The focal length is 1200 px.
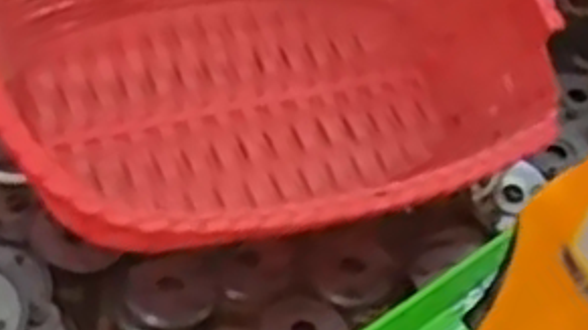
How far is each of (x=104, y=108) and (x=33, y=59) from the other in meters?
0.04

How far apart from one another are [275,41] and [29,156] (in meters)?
0.19

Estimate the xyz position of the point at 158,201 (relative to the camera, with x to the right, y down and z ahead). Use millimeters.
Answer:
(-60, 16, 524)

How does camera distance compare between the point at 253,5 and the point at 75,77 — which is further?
the point at 253,5

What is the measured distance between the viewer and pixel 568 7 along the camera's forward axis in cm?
71.9

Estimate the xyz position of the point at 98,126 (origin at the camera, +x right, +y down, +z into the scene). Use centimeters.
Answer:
(-8.9, -1.7, 54.1)

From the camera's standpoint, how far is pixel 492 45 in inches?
23.83

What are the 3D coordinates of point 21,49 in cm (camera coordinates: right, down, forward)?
(-12.5, -5.3, 54.3)

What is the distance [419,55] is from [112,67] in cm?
16.7

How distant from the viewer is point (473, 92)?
2.010 ft

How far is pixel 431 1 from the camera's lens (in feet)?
2.06

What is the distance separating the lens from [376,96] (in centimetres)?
61.1

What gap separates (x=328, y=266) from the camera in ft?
1.82

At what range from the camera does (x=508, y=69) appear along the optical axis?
596 millimetres

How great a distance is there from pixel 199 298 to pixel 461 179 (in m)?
0.13

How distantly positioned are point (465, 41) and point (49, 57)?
212 mm

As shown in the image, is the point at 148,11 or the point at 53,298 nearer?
the point at 53,298

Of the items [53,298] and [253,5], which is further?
[253,5]

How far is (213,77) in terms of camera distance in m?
0.58

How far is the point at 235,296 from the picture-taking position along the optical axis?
53.6 cm

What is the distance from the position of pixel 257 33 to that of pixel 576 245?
1.226 ft
